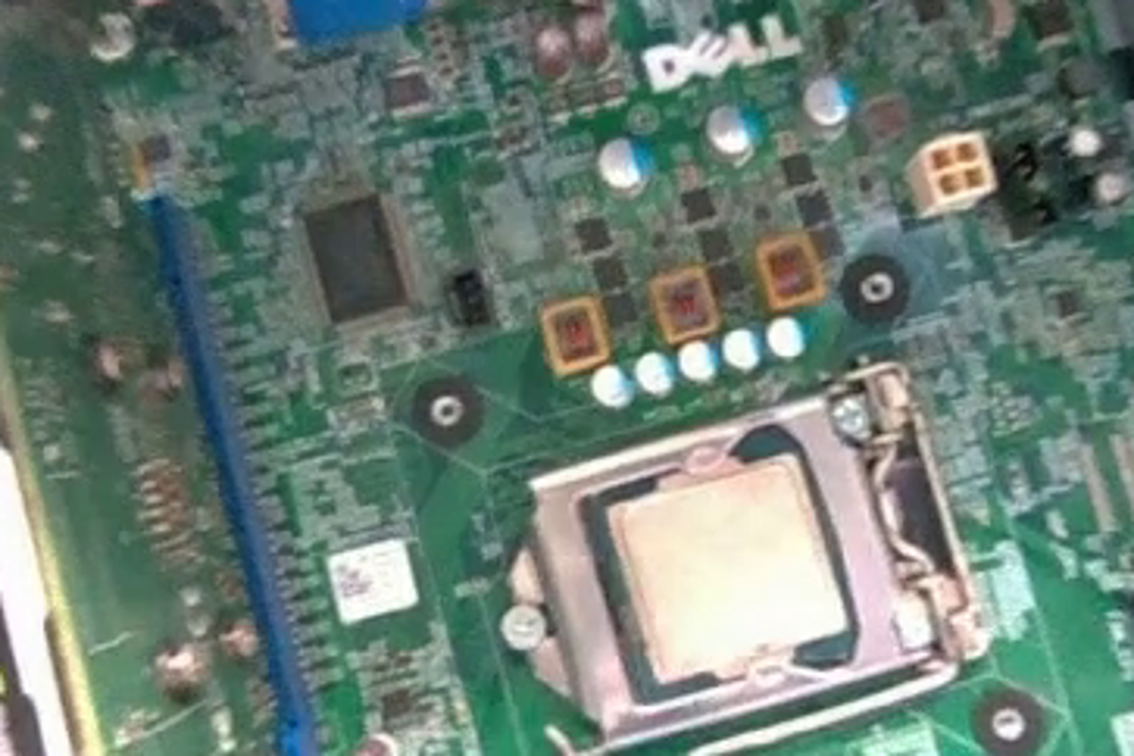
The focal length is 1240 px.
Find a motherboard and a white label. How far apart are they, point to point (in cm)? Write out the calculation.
Motherboard: pixel (513, 401), depth ≈ 20.9 cm
White label: pixel (367, 576), depth ≈ 20.7 cm
Offset across the image ≈ 3.8 cm
Depth offset = 20.9 - 20.7 = 0.2 cm
Straight-line distance = √(offset across the image² + depth offset²) = √(3.8² + 0.2²) = 3.8 cm
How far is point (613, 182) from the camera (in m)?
0.20
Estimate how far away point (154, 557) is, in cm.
16.2
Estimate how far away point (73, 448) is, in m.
0.15
